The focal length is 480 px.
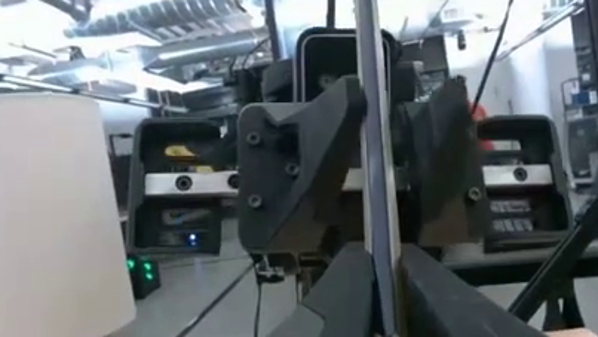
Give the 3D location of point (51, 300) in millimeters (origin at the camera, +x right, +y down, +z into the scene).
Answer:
(-235, 126, 472)

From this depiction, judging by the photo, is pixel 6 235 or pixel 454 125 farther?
pixel 6 235

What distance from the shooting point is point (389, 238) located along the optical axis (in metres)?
0.099

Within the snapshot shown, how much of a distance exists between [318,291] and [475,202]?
0.114 m

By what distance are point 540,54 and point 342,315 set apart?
17.514 feet

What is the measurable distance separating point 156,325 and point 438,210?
4.050 meters

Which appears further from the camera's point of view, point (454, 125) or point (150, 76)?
point (150, 76)

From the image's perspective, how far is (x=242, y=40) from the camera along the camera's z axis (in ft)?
16.186

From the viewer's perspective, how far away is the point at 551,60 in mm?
4654

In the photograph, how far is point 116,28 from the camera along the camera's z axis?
14.739 feet

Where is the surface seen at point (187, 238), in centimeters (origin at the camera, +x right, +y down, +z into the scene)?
(-4.6, 2.9, 20.3)

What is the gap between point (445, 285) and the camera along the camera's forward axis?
80 millimetres

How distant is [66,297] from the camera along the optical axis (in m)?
0.477

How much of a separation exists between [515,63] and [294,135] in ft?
17.007

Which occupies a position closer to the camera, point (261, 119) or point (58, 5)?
point (261, 119)

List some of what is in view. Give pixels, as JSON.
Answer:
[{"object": "dark pencil", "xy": [368, 135]}]

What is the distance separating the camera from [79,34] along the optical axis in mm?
4536

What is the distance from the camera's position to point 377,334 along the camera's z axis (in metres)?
0.088
